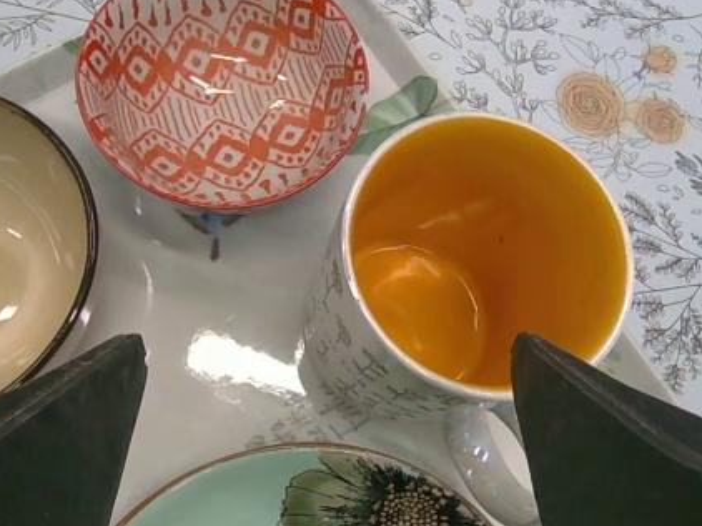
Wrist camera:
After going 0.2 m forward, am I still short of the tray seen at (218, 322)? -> nope
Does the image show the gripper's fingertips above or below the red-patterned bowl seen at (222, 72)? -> below
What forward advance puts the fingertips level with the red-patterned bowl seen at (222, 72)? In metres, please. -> 0.190
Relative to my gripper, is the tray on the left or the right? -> left
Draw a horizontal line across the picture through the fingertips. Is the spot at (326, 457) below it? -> yep
